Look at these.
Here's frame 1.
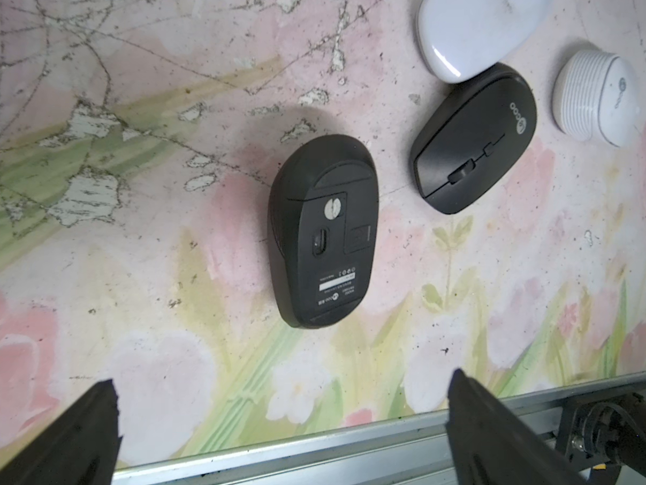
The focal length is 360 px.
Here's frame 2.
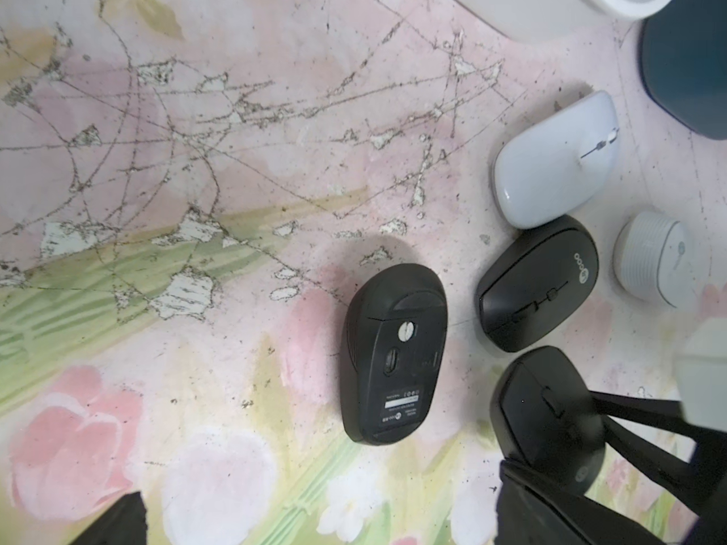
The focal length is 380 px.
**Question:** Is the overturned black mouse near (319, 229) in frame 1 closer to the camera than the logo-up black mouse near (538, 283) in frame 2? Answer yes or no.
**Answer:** yes

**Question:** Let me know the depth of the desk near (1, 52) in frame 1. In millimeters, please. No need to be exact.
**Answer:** 138 mm

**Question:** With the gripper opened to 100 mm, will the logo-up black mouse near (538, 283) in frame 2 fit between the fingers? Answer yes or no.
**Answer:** yes

